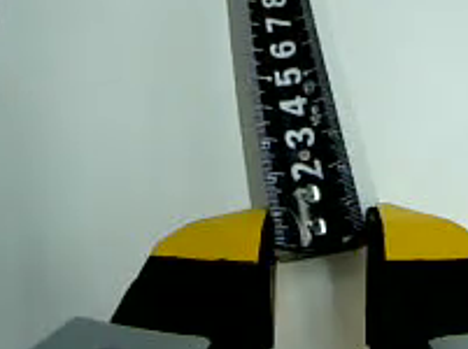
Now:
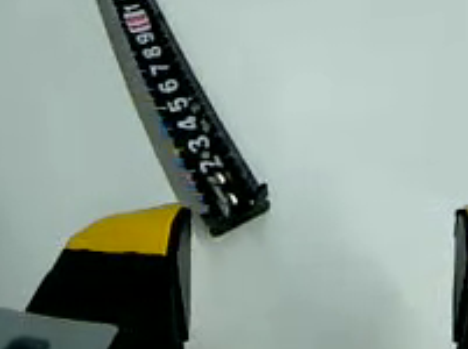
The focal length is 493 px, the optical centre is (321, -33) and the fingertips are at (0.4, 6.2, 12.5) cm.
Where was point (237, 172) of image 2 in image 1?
[339, 194]
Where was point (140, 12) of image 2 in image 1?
out of view
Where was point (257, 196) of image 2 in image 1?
[357, 229]
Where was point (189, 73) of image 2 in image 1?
[313, 38]
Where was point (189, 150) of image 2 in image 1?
[285, 143]
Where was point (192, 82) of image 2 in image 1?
[313, 52]
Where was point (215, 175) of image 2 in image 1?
[308, 187]
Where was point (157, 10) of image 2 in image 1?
out of view
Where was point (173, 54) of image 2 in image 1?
[299, 9]
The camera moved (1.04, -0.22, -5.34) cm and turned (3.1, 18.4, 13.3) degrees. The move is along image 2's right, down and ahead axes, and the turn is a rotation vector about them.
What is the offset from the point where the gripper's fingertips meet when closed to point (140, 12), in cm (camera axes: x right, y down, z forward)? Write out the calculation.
Same point in image 1: out of view, so can't triangulate
Depth ≈ 22.0 cm
Right of the camera ≈ -8.5 cm
Down from the camera ≈ 2.1 cm
Offset = (right, down, depth) − fingertips = (-8.5, 2.1, 22.0) − (0.4, 6.2, 12.5) = (-8.9, -4.1, 9.5) cm
If I closed now, would that point be between the fingertips? no
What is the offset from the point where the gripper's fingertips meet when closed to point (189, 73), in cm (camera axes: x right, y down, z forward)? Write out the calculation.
Same point in image 1: (313, 38)
Lens distortion: too large to triangulate
Depth ≈ 19.8 cm
Right of the camera ≈ -5.5 cm
Down from the camera ≈ 4.4 cm
Offset = (right, down, depth) − fingertips = (-5.5, 4.4, 19.8) − (0.4, 6.2, 12.5) = (-5.9, -1.8, 7.3) cm
If I closed now, would that point be between the fingertips? no
